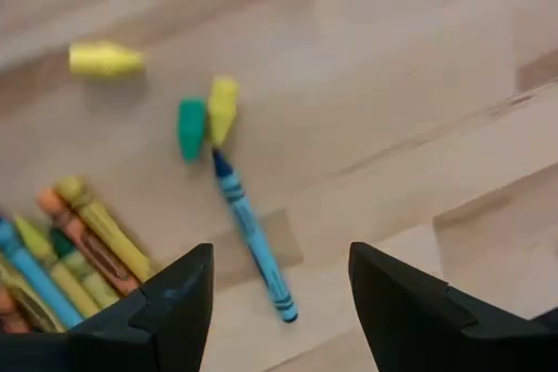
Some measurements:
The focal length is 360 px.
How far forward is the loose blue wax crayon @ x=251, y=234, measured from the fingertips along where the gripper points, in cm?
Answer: 5.0
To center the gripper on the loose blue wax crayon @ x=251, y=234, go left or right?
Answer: left
